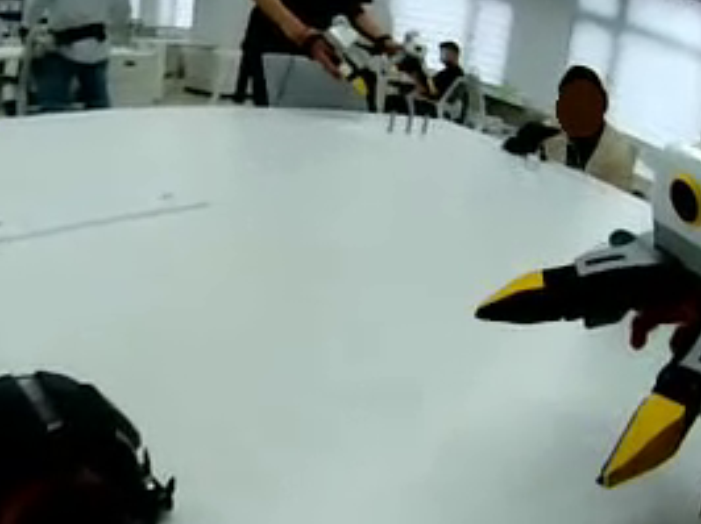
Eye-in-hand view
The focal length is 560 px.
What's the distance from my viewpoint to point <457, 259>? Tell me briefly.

The estimated depth of point <457, 259> from the camera is 666 mm.

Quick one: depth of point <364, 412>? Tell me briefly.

From where the picture was taken, point <364, 412> is about 351 mm away.

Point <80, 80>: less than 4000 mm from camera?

yep

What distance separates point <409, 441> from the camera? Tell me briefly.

The range from the camera to point <409, 441> is 334 mm.

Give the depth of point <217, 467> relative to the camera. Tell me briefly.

The distance between the lens and point <217, 467> is 276 mm.

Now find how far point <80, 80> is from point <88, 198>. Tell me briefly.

The distance of point <88, 198> from point <80, 80> is about 2425 mm.

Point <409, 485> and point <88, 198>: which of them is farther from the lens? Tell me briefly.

Between point <409, 485> and point <88, 198>, the greater distance from the camera belongs to point <88, 198>.

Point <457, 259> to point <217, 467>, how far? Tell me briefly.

The direct distance between point <457, 259> and point <217, 467> works out to 453 mm.

